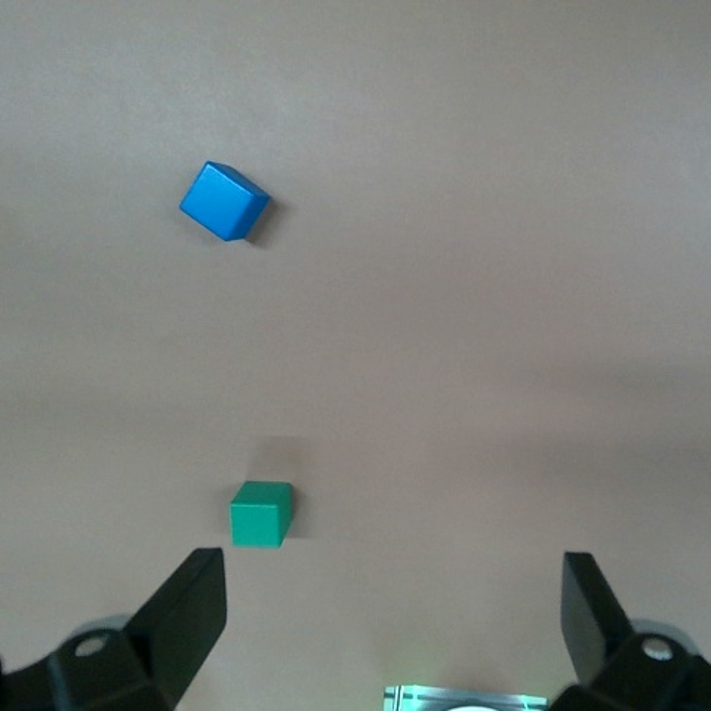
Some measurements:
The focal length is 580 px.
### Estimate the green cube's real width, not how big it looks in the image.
6.2 centimetres.

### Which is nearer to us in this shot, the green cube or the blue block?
The blue block.

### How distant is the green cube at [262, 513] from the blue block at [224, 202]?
30.1 centimetres.

